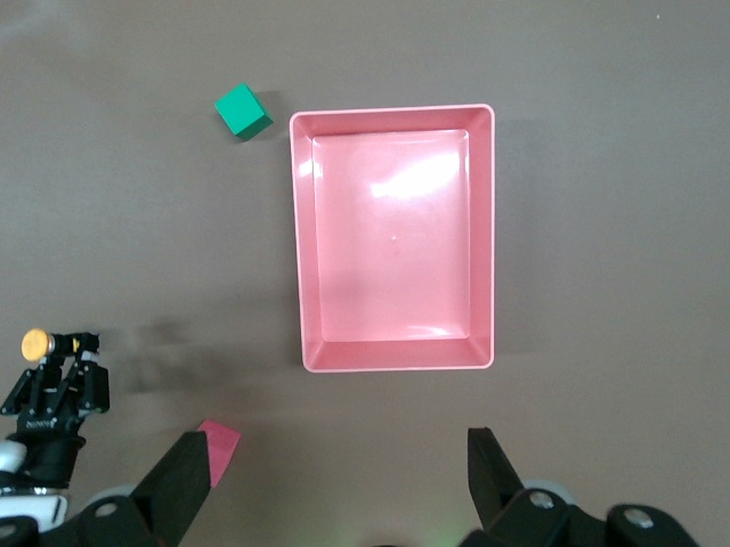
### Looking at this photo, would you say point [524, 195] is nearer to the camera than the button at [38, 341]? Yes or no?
No

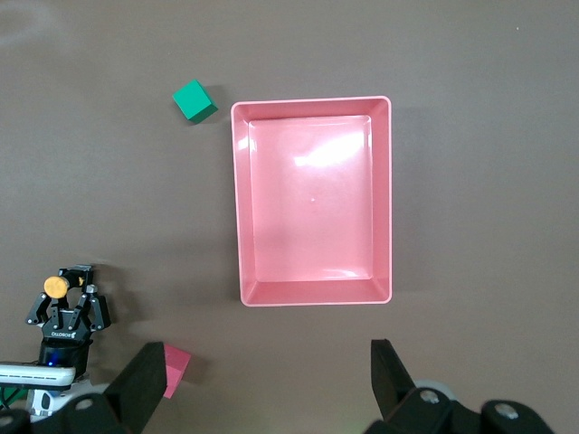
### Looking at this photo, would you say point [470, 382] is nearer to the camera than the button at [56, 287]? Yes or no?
No

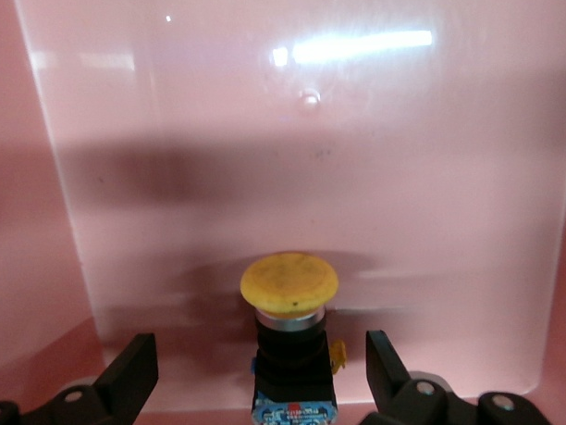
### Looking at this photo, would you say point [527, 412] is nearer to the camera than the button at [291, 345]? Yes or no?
Yes

